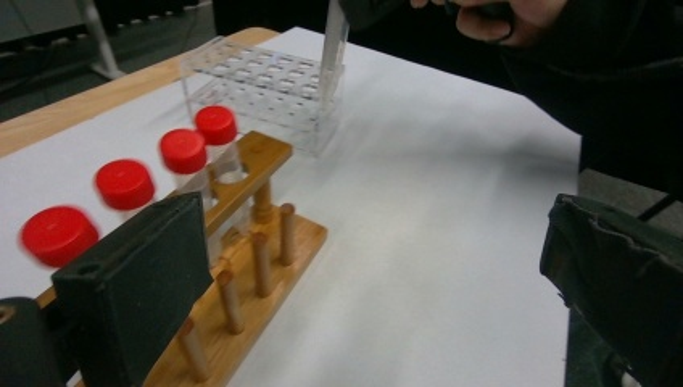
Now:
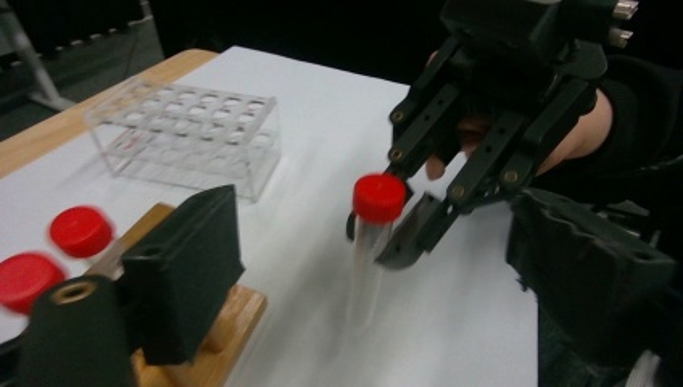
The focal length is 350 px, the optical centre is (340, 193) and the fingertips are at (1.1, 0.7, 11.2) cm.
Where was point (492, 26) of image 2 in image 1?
out of view
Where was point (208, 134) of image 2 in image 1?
[285, 88]
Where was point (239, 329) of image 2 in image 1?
[304, 251]
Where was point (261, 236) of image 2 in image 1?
[321, 185]
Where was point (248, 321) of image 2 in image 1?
[312, 246]
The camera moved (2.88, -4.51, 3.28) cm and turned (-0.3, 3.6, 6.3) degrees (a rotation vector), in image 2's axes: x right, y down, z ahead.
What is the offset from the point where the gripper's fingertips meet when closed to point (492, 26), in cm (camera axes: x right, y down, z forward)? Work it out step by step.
In image 1: out of view, so can't triangulate
Depth by eye ≈ 14.1 cm
Right of the camera = (x − centre x) × depth ÷ focal length = (492 − 340) × 14.1 ÷ 350 = 6.1 cm
Down from the camera = (y − centre y) × depth ÷ focal length = (26 − 193) × 14.1 ÷ 350 = -6.7 cm
Offset = (right, down, depth) − fingertips = (6.1, -6.7, 14.1) − (1.1, 0.7, 11.2) = (5.0, -7.4, 2.9) cm
Between the fingers? no
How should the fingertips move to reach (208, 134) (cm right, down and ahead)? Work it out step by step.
In image 1: (285, 88)
Lens distortion: small
Corrected for the turn = (285, 88) rotated by (0.3, -3.6, -6.3) degrees = (251, 93)
Parallax in x = 251 − 208 = 43 px
Pixels from centre = 251 − 340 = -89 px
Depth = (focal length × move right − pixels from centre × move ahead) ÷ parallax = (350 × 2.88 − (-89) × 3.28) ÷ 43 = (1008 − (-291.92)) ÷ 43 = 1299.92 ÷ 43 = 30.2 cm
Right of the camera = (x − centre x) × depth ÷ focal length = (208 − 340) × 30.2 ÷ 350 = -11.4 cm
Down from the camera = (y − centre y) × depth ÷ focal length = (134 − 193) × 30.2 ÷ 350 = -5.1 cm
Offset = (right, down, depth) − fingertips = (-11.4, -5.1, 30.2) − (1.1, 0.7, 11.2) = (-12.5, -5.8, 19.0) cm
Between the fingers? no
